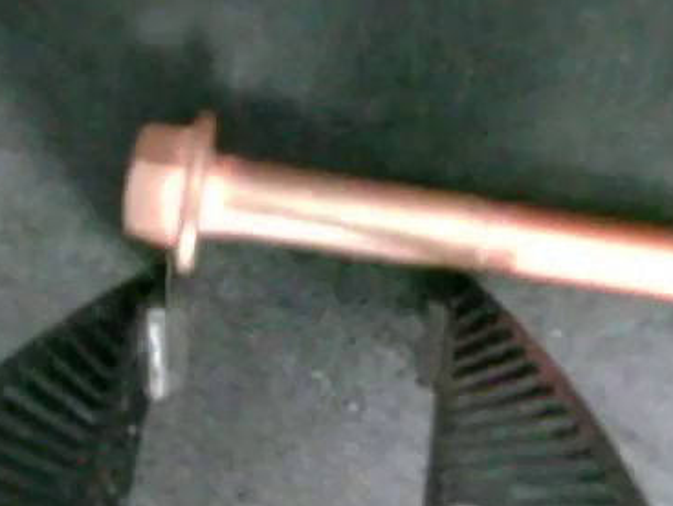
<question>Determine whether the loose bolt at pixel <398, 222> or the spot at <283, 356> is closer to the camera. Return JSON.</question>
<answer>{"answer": "loose bolt at pixel <398, 222>"}</answer>
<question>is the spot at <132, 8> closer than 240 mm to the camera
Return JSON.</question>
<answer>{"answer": true}</answer>
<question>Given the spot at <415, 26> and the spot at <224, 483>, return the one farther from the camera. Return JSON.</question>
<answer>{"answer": "spot at <224, 483>"}</answer>
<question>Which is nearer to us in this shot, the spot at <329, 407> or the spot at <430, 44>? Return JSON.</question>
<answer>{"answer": "spot at <430, 44>"}</answer>
